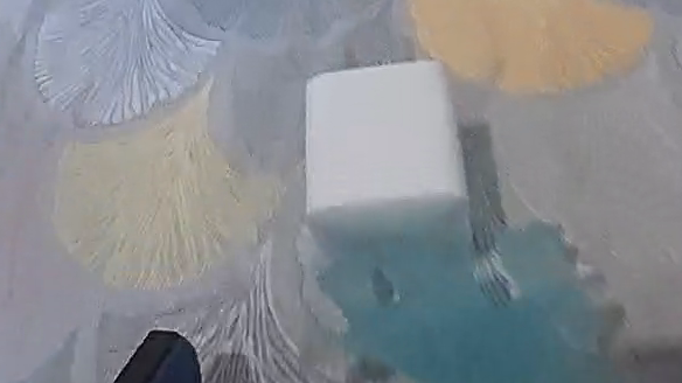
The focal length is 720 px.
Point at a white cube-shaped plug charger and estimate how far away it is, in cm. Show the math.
Location: (387, 174)
Edge pixels: (306, 160), (460, 144)
Size in the image = sqrt((460 - 306)^2 + (160 - 144)^2) = 155 px
Actual size ≈ 2.6 cm
Distance from the camera = focal length * actual size / size in the image = 720 * 2.6 / 155 = 12.1 cm
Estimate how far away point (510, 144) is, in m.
0.146
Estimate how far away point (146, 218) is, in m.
0.142
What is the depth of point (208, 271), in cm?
13.5
